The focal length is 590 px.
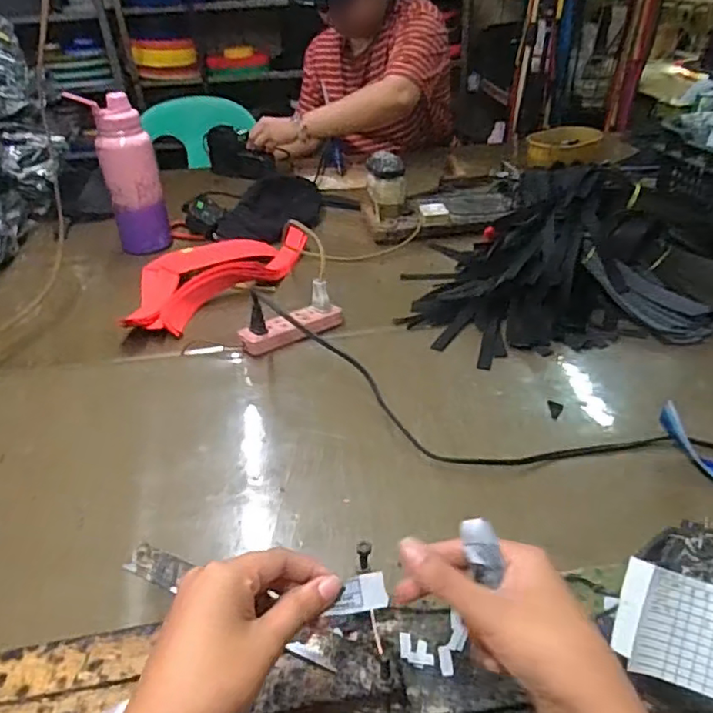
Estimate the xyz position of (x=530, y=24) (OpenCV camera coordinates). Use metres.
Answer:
(0.550, -1.052, 1.882)

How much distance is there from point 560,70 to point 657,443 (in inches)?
66.72

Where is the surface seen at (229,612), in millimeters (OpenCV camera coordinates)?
(-63, 127, 295)

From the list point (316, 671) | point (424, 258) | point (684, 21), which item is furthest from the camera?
point (684, 21)

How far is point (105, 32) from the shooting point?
2208 mm

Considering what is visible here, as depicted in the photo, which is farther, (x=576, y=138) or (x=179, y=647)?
(x=576, y=138)

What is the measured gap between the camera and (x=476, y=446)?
632 millimetres

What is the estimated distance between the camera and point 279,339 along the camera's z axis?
0.754m

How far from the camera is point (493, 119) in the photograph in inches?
93.05

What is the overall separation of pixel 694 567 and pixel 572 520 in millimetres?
179

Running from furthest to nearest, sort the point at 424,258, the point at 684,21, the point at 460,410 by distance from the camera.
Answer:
the point at 684,21, the point at 424,258, the point at 460,410

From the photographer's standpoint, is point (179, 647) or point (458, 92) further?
point (458, 92)

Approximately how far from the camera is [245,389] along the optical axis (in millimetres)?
706

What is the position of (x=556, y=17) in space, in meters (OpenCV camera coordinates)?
(0.617, -1.047, 1.834)

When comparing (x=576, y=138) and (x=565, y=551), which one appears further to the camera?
(x=576, y=138)

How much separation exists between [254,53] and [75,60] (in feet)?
2.208

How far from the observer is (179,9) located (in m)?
2.262

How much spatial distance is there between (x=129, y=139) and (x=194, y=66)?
4.943 feet

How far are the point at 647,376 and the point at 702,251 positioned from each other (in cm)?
32.0

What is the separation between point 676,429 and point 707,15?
2285 millimetres

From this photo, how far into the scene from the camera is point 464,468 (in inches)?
23.91

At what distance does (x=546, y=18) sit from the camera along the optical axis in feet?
6.061

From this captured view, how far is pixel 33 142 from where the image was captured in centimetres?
115.2
